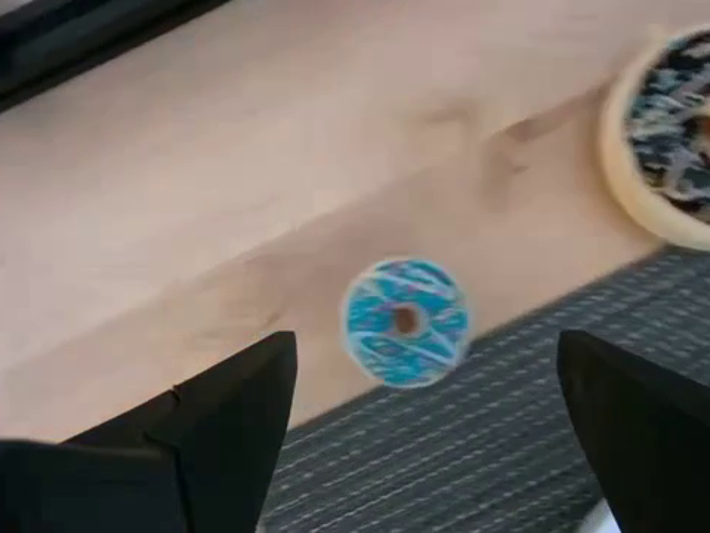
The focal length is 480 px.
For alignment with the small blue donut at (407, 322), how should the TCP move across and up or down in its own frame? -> Shift 3 mm left and 22 mm down.
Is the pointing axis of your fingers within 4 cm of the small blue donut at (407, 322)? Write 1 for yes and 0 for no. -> 1
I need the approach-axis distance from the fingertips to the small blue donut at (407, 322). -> Around 62 mm forward.
